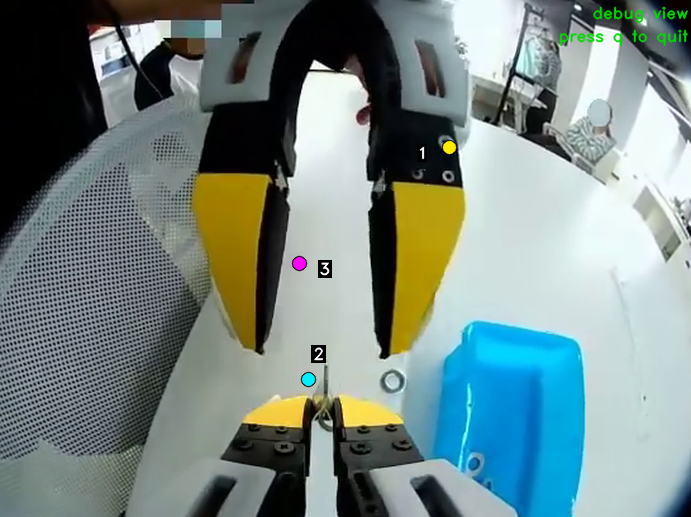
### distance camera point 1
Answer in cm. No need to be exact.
7 cm

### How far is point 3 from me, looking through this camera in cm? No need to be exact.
25 cm

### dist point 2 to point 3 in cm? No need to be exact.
11 cm

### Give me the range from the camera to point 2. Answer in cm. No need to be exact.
18 cm

